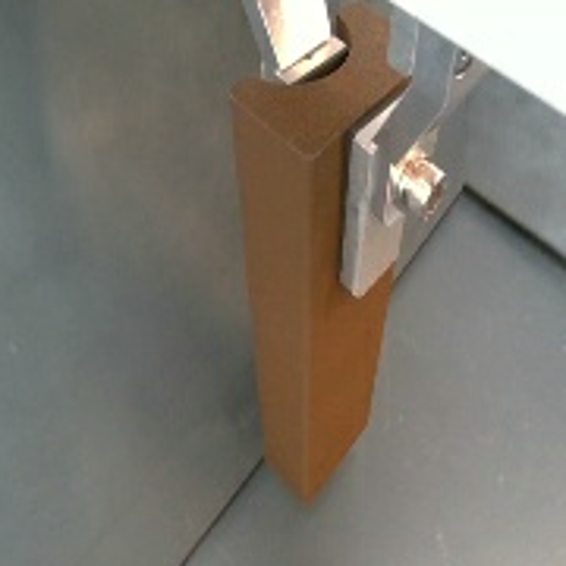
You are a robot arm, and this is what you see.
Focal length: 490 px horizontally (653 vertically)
- the spot at pixel column 83, row 495 distance to camera: 20.6 centimeters
- spatial distance the spot at pixel column 33, row 23 to the spot at pixel column 73, row 246: 6.5 centimeters
- the spot at pixel column 73, row 246 camera depth: 20.7 centimeters
- the spot at pixel column 249, row 378 distance to camera: 25.2 centimeters
- camera-nearest of the spot at pixel column 83, row 331 and the spot at pixel column 334, row 507: the spot at pixel column 83, row 331
- the spot at pixel column 33, row 23 camera depth: 20.0 centimeters
